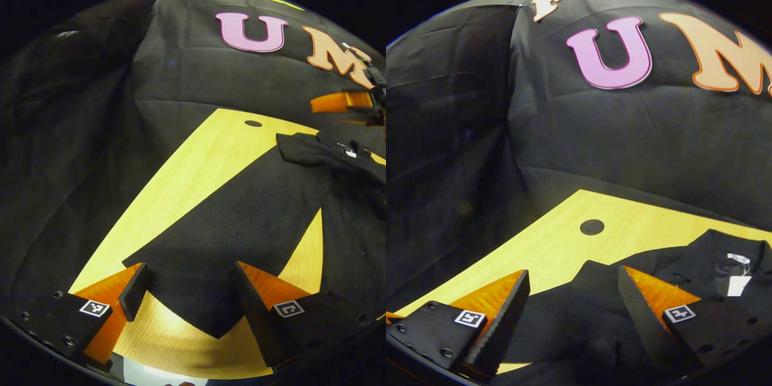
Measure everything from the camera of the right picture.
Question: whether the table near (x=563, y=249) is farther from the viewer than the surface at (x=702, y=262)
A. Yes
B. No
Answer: A.

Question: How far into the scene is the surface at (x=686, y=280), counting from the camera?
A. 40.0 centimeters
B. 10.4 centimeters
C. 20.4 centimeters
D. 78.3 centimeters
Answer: C.

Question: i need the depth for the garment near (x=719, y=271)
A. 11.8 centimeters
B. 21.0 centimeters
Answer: B.

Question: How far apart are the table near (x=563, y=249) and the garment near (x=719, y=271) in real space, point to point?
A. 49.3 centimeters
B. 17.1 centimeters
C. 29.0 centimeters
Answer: C.

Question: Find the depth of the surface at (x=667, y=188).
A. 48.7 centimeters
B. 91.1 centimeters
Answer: A.

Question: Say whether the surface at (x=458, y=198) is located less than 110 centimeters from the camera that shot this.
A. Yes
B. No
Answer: A.

